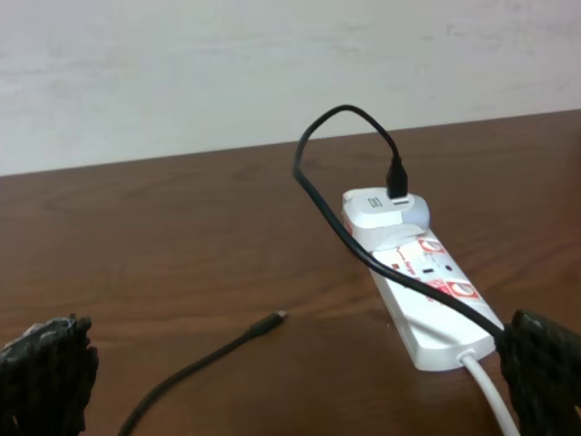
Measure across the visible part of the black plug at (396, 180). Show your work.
Actual size ≈ 3.4 cm
Endpoints: (396, 157), (396, 198)
Apparent size = 198 - 157 = 41 px
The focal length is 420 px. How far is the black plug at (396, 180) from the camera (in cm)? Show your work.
Depth = focal length × actual size / apparent size = 420 × 3.4 / 41 = 34.8 cm
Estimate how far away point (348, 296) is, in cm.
33.4
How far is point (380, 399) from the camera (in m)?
0.256
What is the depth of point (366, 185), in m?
0.484
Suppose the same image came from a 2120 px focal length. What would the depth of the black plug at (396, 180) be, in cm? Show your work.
Depth = focal length × actual size / apparent size = 2120 × 3.4 / 41 = 175.8 cm
